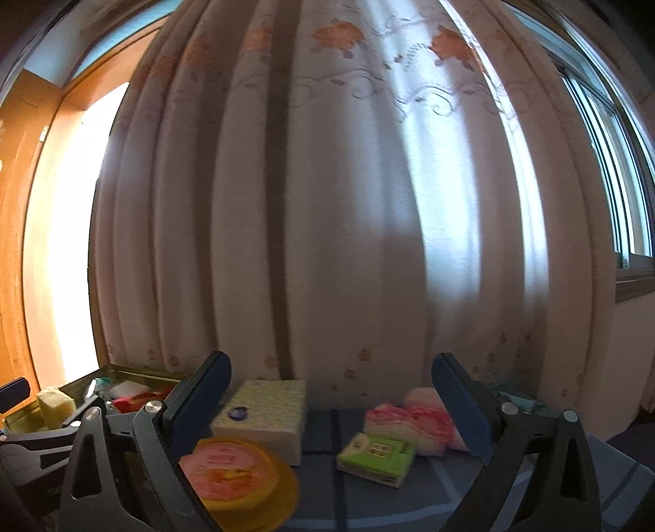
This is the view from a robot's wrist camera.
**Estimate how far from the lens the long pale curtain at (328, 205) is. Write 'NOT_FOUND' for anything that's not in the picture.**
313 mm

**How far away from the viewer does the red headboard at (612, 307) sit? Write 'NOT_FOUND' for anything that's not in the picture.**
NOT_FOUND

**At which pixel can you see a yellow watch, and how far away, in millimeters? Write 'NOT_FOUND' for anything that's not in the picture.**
NOT_FOUND

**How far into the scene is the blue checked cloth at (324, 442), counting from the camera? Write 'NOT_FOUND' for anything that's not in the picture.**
257 mm

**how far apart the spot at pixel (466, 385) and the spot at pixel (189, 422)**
98 mm

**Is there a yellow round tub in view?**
yes

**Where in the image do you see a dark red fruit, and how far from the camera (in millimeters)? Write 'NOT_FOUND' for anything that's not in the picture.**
NOT_FOUND

